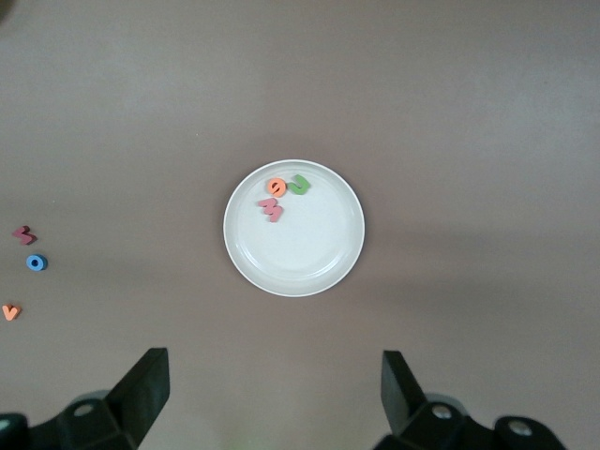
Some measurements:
What would you say the width of the beige plate is? Use a full sentence.
The width of the beige plate is 20.1 cm.
Could you estimate how far the beige plate is from the camera? Use a full sentence.
The depth of the beige plate is 54.1 cm.
